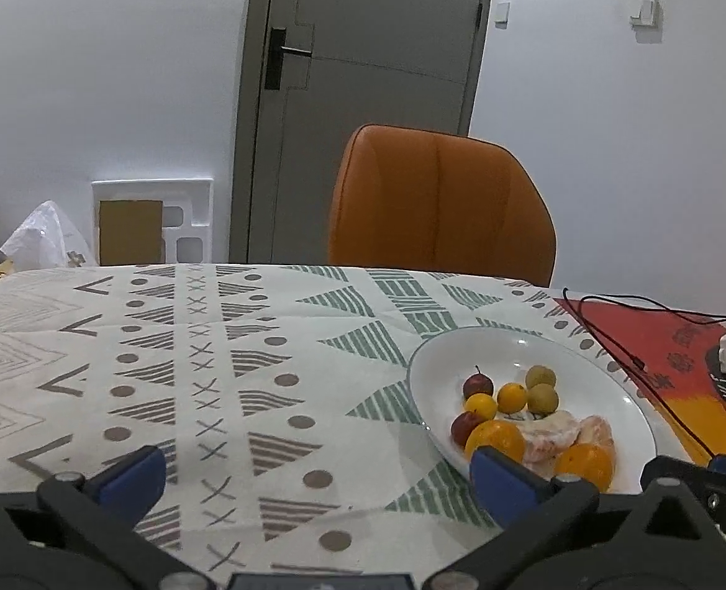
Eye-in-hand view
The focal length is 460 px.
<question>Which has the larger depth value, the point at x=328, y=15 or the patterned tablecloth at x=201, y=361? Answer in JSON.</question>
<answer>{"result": "point at x=328, y=15"}</answer>
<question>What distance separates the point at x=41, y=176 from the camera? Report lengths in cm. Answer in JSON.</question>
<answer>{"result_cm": 138.7}</answer>
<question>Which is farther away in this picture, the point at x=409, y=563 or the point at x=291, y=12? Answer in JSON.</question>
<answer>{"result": "point at x=291, y=12"}</answer>
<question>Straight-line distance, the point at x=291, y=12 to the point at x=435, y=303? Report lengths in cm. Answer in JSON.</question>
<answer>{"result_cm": 138.2}</answer>
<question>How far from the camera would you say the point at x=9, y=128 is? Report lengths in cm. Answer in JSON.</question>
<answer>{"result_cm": 126.4}</answer>
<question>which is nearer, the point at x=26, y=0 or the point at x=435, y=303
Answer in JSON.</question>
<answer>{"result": "point at x=435, y=303"}</answer>
